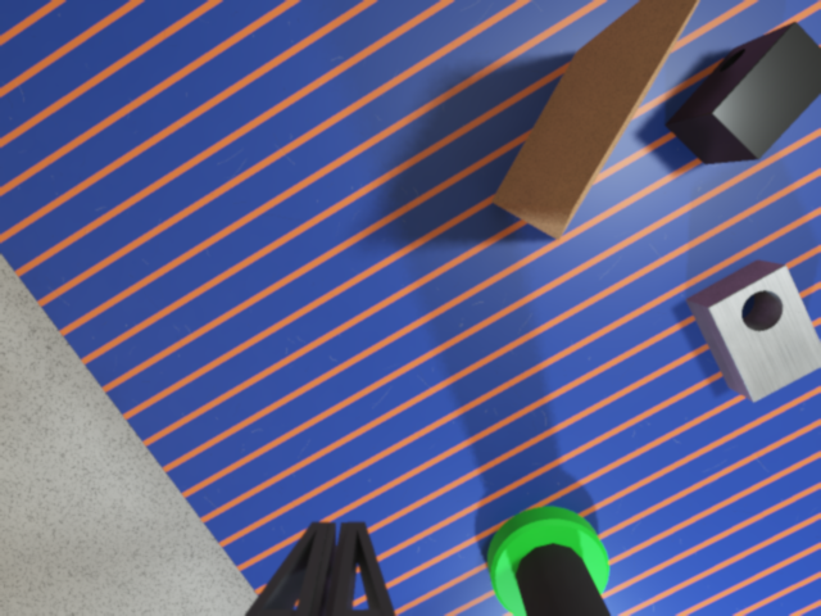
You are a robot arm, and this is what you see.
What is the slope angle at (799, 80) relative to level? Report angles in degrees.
0
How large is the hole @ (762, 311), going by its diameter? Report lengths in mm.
28
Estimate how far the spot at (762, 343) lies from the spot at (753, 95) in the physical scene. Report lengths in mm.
160
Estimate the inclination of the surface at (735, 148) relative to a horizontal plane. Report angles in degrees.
90
